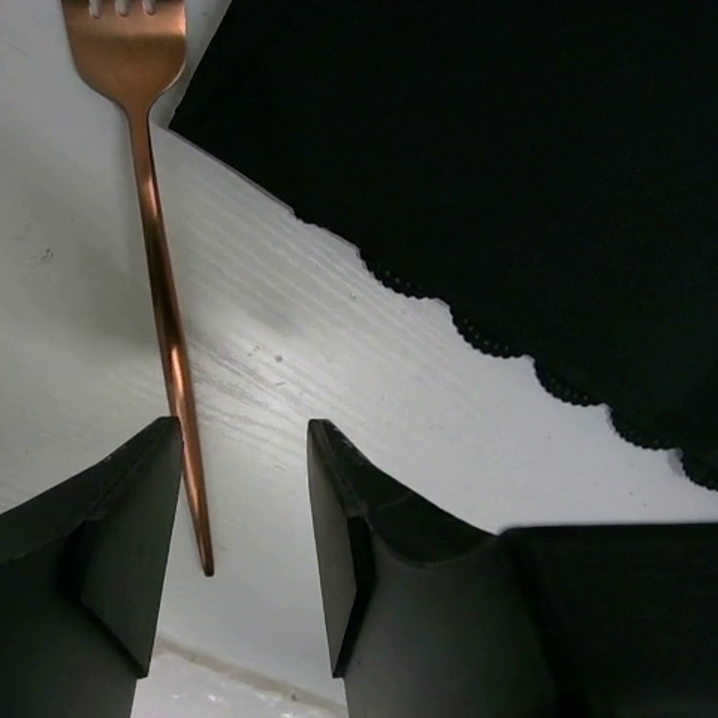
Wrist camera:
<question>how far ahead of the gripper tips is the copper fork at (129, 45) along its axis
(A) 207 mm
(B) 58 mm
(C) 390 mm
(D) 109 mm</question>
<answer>B</answer>
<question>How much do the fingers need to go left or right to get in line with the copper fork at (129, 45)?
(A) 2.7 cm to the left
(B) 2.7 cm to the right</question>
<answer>A</answer>
